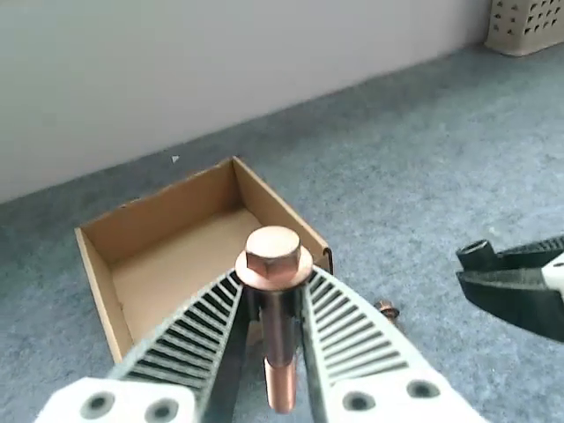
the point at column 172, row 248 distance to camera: 0.37 m
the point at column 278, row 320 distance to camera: 0.12 m
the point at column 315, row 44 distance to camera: 0.51 m
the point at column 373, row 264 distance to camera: 0.33 m
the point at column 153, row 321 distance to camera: 0.31 m
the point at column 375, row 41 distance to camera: 0.54 m
